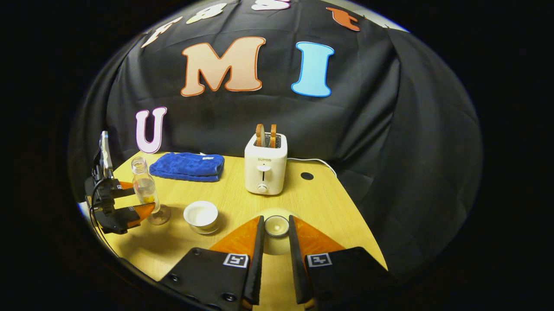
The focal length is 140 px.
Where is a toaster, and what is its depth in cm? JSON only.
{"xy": [264, 158], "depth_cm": 36.5}
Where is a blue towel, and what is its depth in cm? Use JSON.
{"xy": [183, 166], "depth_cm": 47.0}
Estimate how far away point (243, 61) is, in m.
0.414
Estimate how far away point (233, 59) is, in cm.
40.2
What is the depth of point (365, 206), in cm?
66.6
